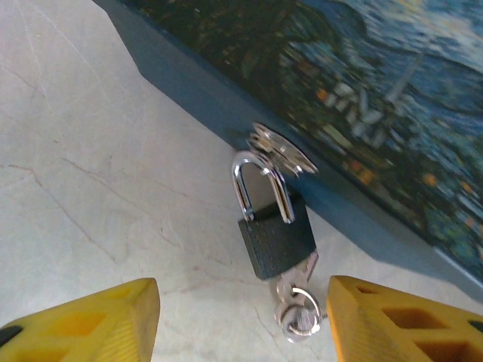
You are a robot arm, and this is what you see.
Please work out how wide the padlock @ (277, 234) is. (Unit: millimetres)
30 millimetres or so.
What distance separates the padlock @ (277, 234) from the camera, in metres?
Somewhere near 0.127 metres.
